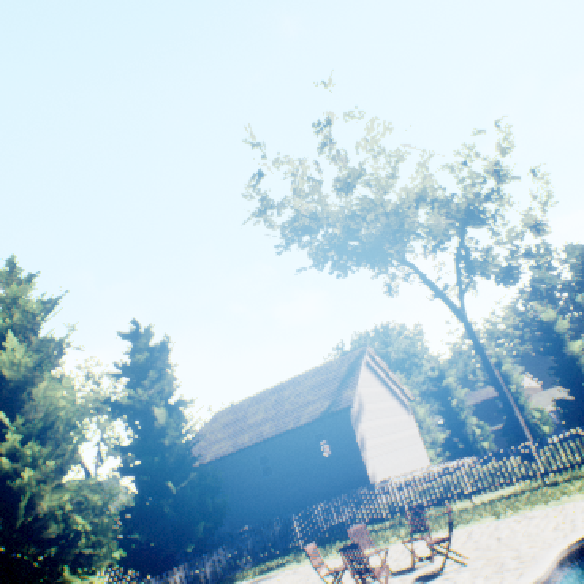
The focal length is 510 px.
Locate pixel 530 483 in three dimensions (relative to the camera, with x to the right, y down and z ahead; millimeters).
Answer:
(8621, 6857, 18144)

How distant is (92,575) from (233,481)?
21327 millimetres

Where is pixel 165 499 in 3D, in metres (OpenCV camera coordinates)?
(-5.41, 8.94, 22.41)

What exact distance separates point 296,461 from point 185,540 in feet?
44.4

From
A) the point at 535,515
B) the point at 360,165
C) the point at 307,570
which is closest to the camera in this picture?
the point at 535,515

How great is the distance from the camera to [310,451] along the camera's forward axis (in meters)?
34.2

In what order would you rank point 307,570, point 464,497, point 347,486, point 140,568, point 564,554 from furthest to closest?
point 347,486 → point 140,568 → point 464,497 → point 307,570 → point 564,554

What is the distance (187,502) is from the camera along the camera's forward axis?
73.4 feet

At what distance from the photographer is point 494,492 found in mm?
19277

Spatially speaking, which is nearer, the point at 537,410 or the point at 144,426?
the point at 144,426

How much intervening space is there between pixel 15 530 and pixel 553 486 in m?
16.7

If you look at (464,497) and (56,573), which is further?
(464,497)

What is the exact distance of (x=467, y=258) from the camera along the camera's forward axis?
2970cm

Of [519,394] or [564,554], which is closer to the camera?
[564,554]

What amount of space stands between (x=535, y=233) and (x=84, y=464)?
123ft

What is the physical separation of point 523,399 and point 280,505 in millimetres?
23386

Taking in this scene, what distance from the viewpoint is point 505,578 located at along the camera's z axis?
27.8 ft

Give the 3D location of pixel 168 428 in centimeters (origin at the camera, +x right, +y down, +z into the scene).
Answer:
(-547, 608, 2312)

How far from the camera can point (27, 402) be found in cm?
1917

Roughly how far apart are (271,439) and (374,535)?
18082 mm

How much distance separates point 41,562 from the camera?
16.0 m

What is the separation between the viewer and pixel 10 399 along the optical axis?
18902 mm

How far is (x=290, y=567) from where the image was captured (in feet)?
58.6
